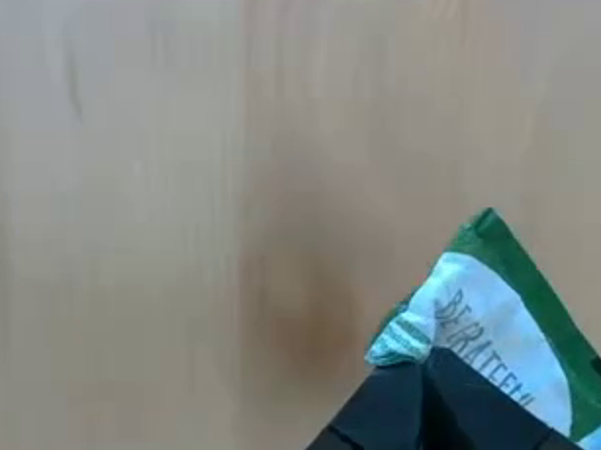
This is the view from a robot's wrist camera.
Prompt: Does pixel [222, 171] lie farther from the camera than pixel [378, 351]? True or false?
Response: True.

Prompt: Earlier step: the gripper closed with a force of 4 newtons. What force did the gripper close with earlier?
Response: It closed with a force of 4 newtons.

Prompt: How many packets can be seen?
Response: One.

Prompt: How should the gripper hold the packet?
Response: Grip it gently so the soft wrapper doesn't tear or get crushed.

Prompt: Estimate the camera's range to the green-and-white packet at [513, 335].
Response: About 11.4 cm.

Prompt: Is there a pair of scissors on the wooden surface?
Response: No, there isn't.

